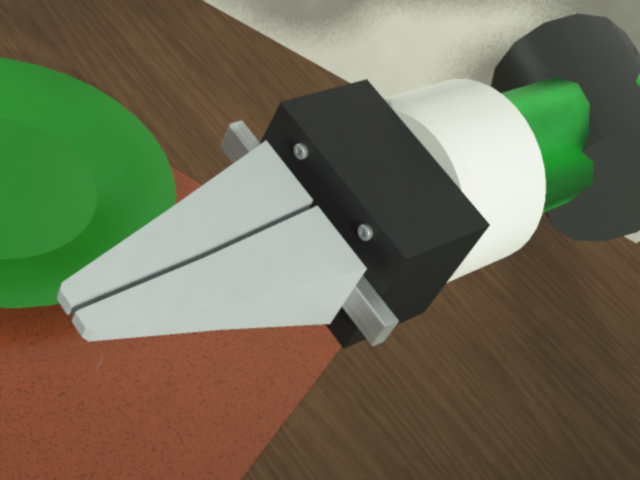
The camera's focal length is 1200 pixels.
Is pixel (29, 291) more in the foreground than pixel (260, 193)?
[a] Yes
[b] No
[b] No
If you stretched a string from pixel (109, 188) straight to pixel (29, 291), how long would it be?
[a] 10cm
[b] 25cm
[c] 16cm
[a] 10cm
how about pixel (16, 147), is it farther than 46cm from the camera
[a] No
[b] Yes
[b] Yes
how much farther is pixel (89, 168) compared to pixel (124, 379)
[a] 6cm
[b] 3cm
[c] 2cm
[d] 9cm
[d] 9cm
